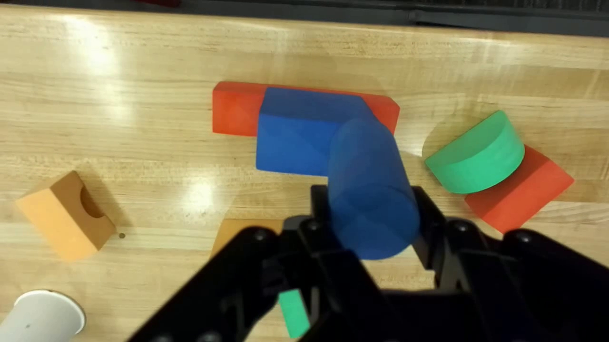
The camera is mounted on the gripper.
(1) Could you estimate how far the blue block near (295,140) is from the camera?
(1) 0.209 m
(2) 0.356 m
Solution: (1) 0.209 m
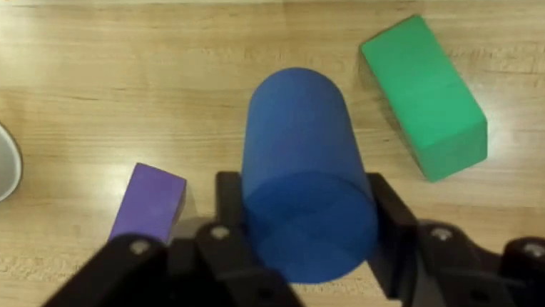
(2) Could you estimate how far the blue cylinder near (302,137) is from the camera?
(1) 0.283 m
(2) 0.149 m
Solution: (2) 0.149 m
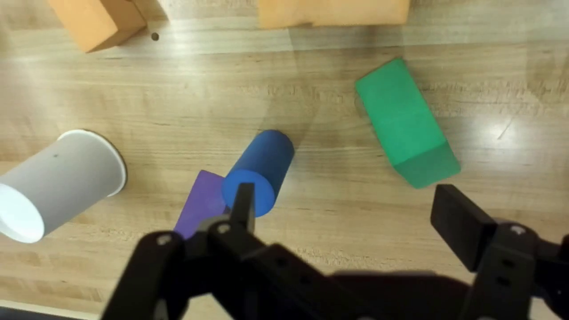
(3) Could you estimate how far the purple block near (202,200) is from the camera?
(1) 0.555 m
(2) 1.031 m
(3) 0.298 m
(4) 0.160 m
Solution: (3) 0.298 m
